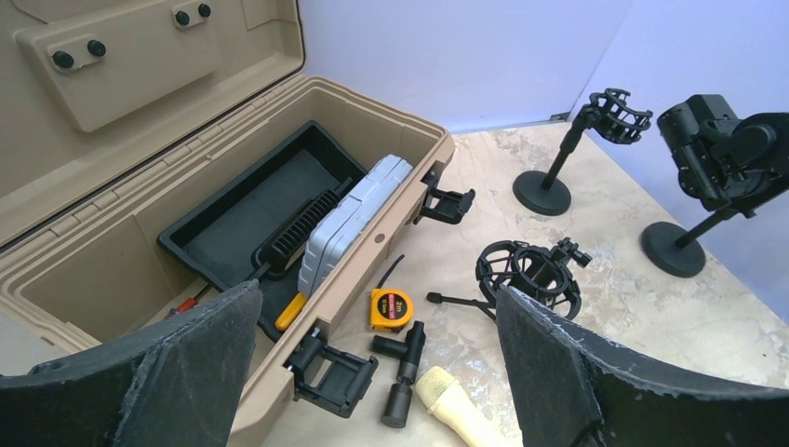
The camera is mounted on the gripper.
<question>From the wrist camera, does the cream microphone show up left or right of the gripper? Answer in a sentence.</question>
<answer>The side of the gripper that the cream microphone is on is the right.</answer>
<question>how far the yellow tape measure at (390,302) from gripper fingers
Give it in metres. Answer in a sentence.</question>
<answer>The yellow tape measure at (390,302) is located 0.39 meters from the end effector's fingertips.</answer>
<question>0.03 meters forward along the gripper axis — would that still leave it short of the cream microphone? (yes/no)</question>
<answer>Yes</answer>
